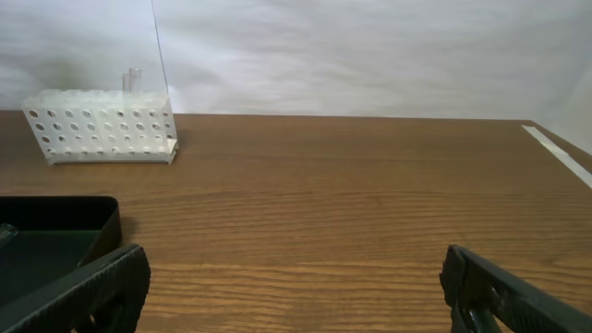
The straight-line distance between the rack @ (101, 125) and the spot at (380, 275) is 41.7 centimetres.
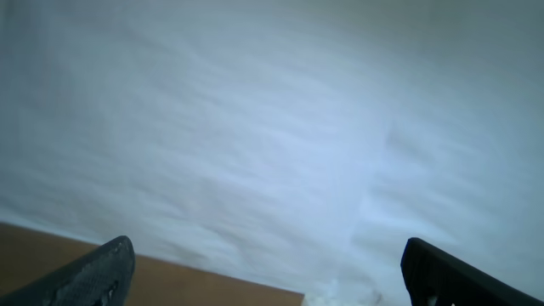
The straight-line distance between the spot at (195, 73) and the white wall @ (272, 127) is 20.5 centimetres.
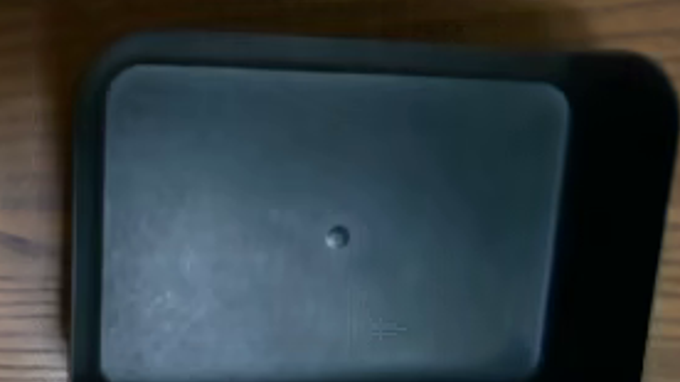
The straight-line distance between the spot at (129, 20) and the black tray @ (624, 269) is 18.0 centimetres.
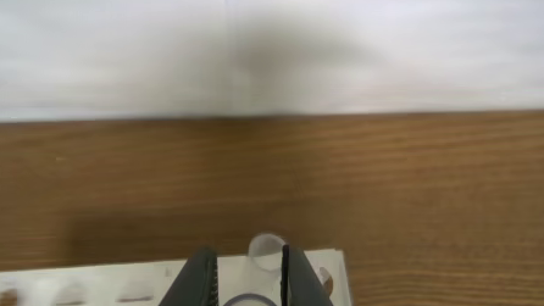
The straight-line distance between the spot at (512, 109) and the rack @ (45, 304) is 38.6 centimetres.
